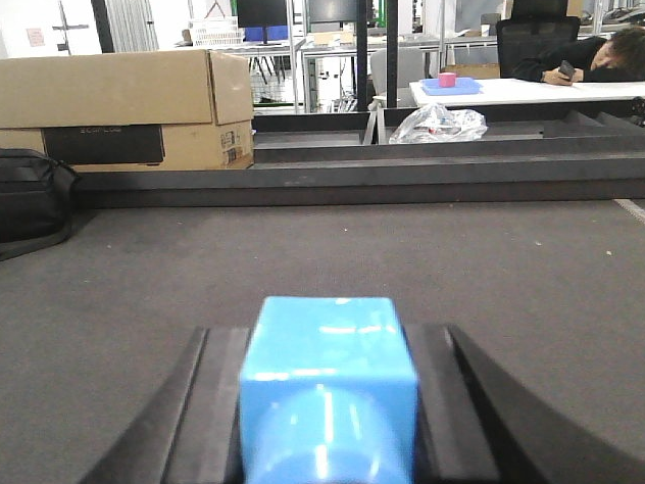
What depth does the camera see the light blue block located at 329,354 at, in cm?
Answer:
8.8 cm
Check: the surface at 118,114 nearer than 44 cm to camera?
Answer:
No
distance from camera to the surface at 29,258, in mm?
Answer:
824 mm
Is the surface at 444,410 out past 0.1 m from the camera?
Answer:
No
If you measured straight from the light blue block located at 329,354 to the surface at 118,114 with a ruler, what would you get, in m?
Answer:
0.963 m
